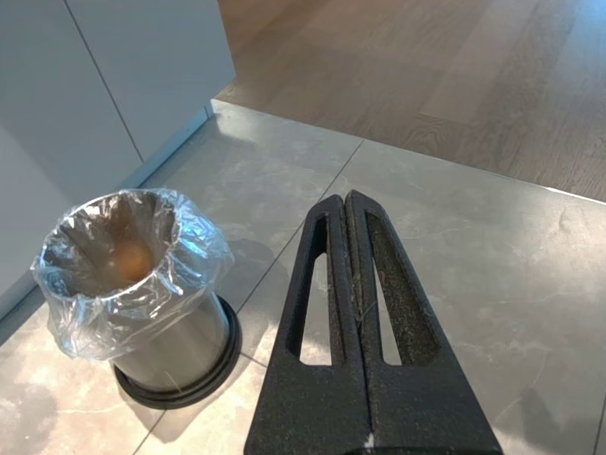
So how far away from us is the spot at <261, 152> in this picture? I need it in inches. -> The camera is 45.9 inches from the spot at <261, 152>.
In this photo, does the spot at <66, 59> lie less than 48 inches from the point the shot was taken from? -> Yes.
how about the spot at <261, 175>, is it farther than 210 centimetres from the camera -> No.
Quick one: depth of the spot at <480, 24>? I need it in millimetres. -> 1412 millimetres or so.
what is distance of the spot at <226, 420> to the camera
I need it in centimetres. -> The camera is 76.6 centimetres from the spot at <226, 420>.
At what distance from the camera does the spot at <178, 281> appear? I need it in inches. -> About 24.3 inches from the camera.
